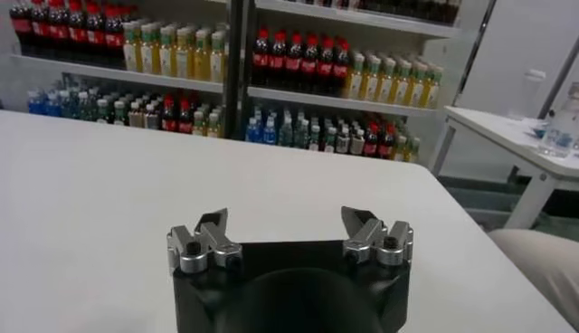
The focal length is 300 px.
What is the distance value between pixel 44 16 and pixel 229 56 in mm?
762

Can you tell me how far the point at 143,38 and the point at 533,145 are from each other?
4.801 ft

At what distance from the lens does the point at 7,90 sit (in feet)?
4.160

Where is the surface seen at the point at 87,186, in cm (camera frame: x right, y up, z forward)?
(-27.2, -2.2, 39.4)

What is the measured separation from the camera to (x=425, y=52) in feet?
5.181

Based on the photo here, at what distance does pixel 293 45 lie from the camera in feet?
4.208

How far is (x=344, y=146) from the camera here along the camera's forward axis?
1435mm

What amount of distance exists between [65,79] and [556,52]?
2.792 meters

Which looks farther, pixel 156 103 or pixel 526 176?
pixel 526 176

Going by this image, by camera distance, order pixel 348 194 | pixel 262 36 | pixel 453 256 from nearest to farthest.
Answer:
pixel 453 256 → pixel 348 194 → pixel 262 36

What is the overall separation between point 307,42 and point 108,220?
45.72 inches

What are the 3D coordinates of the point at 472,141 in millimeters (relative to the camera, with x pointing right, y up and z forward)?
(1284, 203, 2127)

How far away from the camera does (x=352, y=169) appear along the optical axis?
0.558m

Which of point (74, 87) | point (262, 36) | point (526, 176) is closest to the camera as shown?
point (262, 36)

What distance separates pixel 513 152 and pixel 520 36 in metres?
1.322

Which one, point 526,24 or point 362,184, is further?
point 526,24

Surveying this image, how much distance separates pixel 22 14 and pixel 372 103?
1.477m

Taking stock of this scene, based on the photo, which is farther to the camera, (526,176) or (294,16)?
(526,176)

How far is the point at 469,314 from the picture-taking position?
29.7 cm

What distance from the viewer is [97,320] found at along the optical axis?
239 millimetres

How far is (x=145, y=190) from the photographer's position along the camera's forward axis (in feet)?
1.332

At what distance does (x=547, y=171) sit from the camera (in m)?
0.795

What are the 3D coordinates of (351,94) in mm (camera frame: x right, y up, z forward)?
(266, 342, 1361)
